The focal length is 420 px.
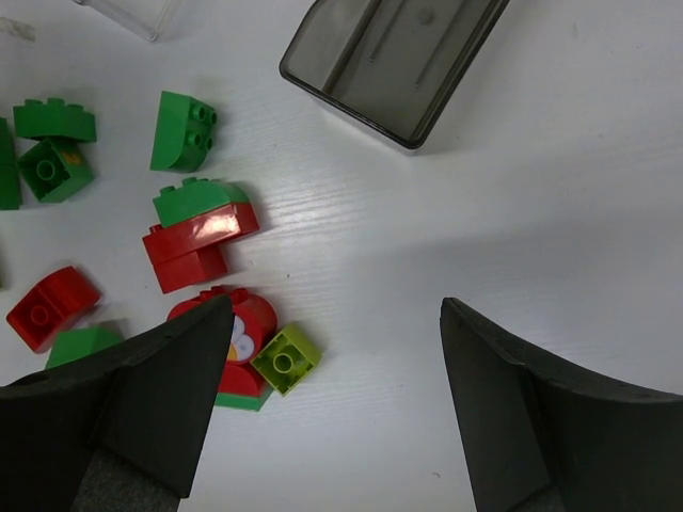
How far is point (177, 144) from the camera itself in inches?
9.78

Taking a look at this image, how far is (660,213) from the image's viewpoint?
24.7 centimetres

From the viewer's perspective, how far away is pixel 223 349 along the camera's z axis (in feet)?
0.468

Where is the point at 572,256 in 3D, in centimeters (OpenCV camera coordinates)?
(13.6, 0.2, 25.6)

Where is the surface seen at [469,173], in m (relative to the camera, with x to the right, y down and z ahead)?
(0.073, -0.049, 0.258)

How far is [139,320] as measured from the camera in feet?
0.980

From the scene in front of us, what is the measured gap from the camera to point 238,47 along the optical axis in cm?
26.8

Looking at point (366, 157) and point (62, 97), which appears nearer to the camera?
point (366, 157)

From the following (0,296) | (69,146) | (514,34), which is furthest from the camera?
(0,296)

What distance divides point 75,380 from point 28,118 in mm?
262

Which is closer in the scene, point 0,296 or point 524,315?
point 524,315

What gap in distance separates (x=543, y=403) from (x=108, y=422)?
0.077m

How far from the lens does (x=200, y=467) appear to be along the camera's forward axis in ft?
1.003

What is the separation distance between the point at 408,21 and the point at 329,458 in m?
0.291

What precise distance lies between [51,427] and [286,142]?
231 millimetres

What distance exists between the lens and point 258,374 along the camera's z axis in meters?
0.267

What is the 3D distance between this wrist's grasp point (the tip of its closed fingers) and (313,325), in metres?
0.138

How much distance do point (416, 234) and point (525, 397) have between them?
0.639 ft

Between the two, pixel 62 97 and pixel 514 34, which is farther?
pixel 62 97

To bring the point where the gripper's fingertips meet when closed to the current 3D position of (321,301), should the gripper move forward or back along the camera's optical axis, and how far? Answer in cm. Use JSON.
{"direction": "forward", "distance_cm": 13.0}

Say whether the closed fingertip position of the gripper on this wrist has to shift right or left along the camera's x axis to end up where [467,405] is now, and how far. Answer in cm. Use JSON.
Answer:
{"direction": "right", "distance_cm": 3.8}

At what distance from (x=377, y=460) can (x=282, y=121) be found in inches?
9.34

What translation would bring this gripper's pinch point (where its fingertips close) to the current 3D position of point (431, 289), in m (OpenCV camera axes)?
(0.058, 0.004, 0.120)

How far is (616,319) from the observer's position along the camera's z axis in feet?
0.843

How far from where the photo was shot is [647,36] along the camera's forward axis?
237 millimetres

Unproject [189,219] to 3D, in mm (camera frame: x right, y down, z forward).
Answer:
(-97, -20, 252)

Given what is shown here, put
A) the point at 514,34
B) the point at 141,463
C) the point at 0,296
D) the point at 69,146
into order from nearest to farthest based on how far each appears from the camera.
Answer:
the point at 141,463 < the point at 514,34 < the point at 69,146 < the point at 0,296
